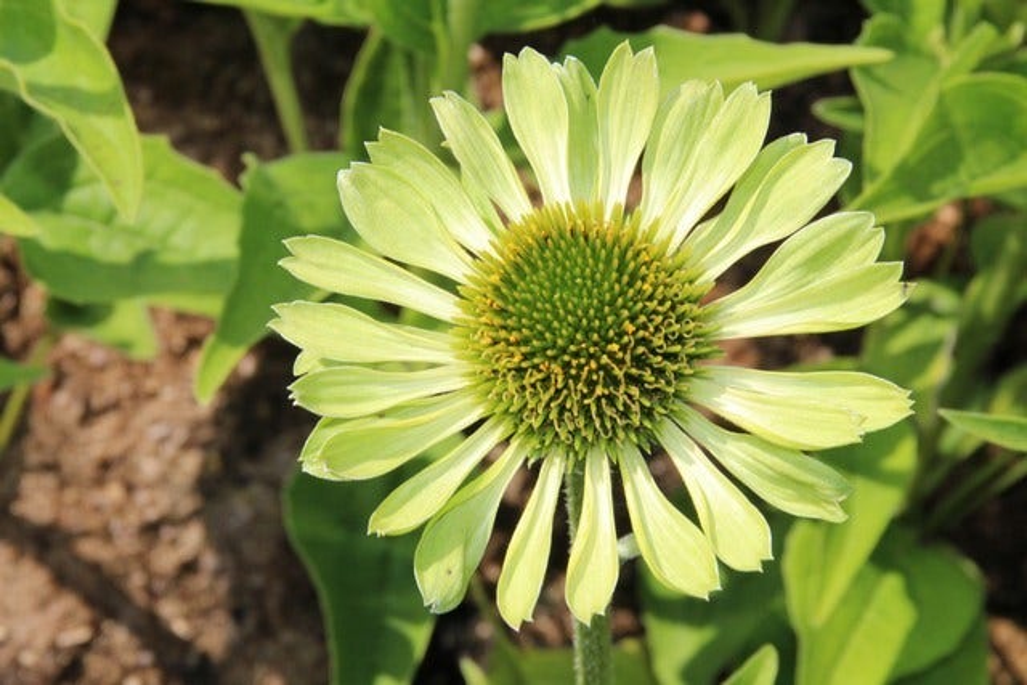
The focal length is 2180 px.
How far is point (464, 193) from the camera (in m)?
0.309
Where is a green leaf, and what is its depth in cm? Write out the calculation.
Location: (724, 58)
Opposite edges: (564, 48), (888, 58)
Size in the image = sqrt((888 - 564)**2 + (58 - 48)**2) = 324 px
Actual size ~ 5.0 cm
Depth = focal length * actual size / size in the image = 2180 * 5.0 / 324 = 33.6 cm
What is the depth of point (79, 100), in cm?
31.8
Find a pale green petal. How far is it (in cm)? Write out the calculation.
Location: (820, 392)
Opposite edges: (703, 372), (909, 405)
Size in the image = sqrt((909 - 703)**2 + (405 - 372)**2) = 209 px
Actual size ~ 2.7 cm
Depth = focal length * actual size / size in the image = 2180 * 2.7 / 209 = 28.2 cm
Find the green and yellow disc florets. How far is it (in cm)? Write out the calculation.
Location: (581, 328)
Opposite edges: (498, 238), (665, 414)
Size in the image = sqrt((665 - 498)**2 + (414 - 238)**2) = 243 px
Actual size ~ 3.4 cm
Depth = focal length * actual size / size in the image = 2180 * 3.4 / 243 = 30.5 cm
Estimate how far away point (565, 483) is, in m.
0.304
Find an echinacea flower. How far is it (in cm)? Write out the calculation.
Location: (591, 329)
Opposite edges: (292, 387), (899, 267)
Size in the image = sqrt((899 - 292)**2 + (387 - 267)**2) = 619 px
Actual size ~ 8.6 cm
Depth = focal length * actual size / size in the image = 2180 * 8.6 / 619 = 30.3 cm
